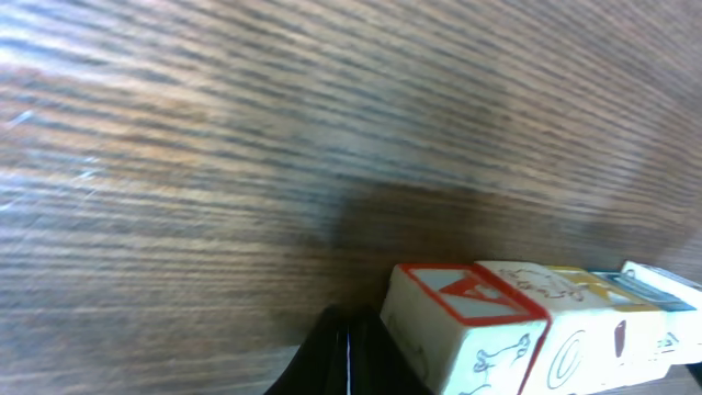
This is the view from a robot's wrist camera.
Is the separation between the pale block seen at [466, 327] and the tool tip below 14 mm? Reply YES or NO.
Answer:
NO
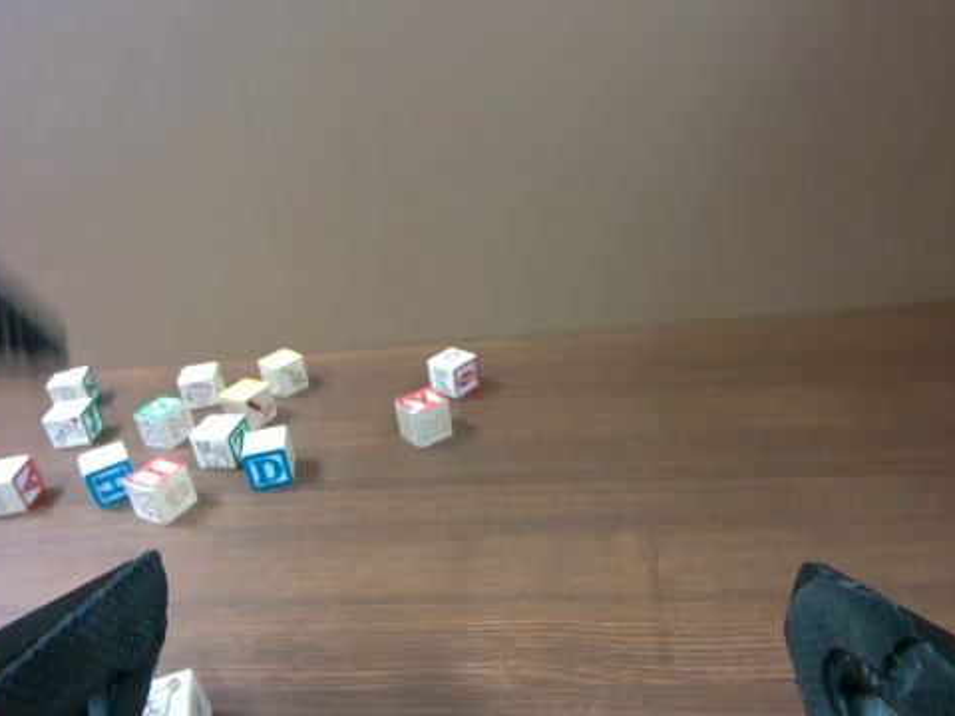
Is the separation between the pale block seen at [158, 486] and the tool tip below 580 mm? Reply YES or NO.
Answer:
YES
